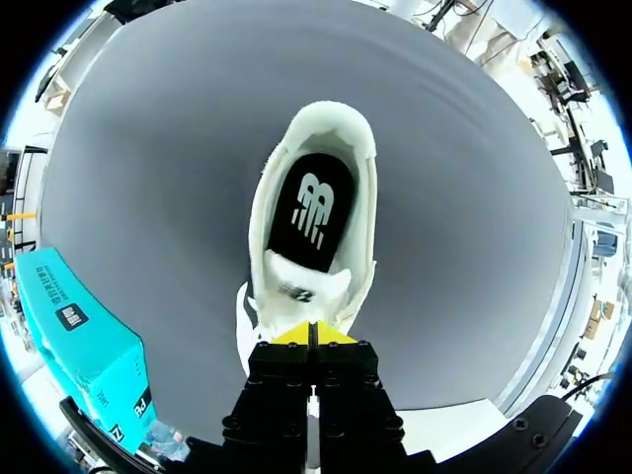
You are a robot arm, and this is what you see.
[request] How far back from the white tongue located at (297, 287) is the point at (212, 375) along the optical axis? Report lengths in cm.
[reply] about 11.3 centimeters
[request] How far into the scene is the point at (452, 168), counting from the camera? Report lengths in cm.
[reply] about 21.2 centimeters
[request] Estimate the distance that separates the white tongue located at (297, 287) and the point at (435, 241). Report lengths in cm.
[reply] about 19.0 centimeters
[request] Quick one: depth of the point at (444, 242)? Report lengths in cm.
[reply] about 22.1 centimeters
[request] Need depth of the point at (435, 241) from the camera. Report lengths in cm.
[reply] about 22.0 centimeters
